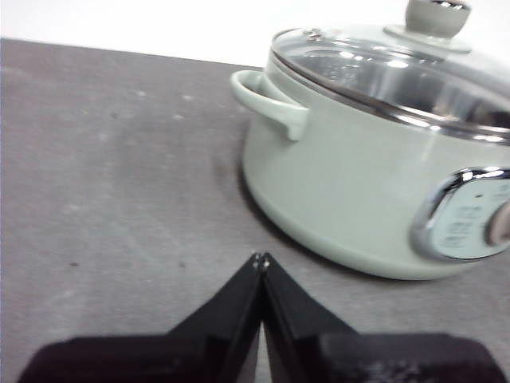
the pot located at (374, 171) approach depth from the gripper tips	104 mm
required lateral move for the pot located at (374, 171)	right
fingers-to-pot located at (374, 171) vertical offset, tool frame	up 4 mm
